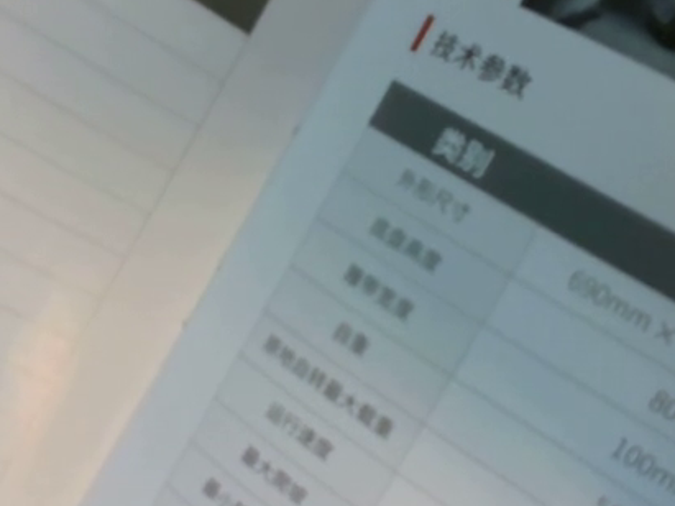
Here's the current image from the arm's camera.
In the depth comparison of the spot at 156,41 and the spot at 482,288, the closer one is the spot at 482,288.
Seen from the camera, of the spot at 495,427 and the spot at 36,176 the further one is the spot at 36,176.
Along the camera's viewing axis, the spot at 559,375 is 12.2cm out.
